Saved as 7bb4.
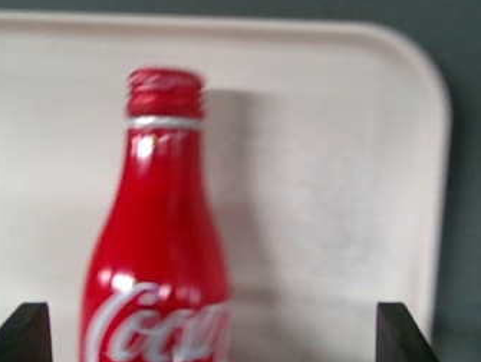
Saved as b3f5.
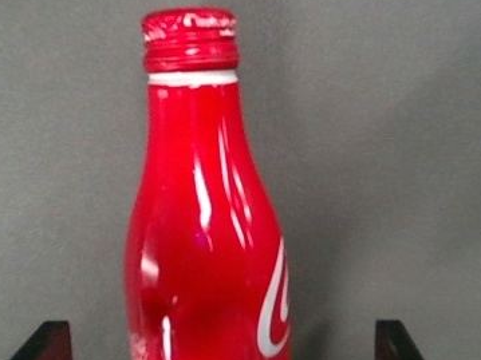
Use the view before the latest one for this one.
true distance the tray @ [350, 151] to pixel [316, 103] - 2.4 cm
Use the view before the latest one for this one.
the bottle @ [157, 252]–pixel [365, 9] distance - 12.8 cm
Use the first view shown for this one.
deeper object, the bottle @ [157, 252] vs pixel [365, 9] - pixel [365, 9]
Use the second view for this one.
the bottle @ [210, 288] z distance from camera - 13.9 cm
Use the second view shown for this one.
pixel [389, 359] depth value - 12.1 cm
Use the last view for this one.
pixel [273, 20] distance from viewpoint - 17.4 cm
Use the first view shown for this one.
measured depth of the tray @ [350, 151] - 22.3 cm
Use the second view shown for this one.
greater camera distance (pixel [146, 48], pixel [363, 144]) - pixel [363, 144]
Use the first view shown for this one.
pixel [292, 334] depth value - 22.8 cm
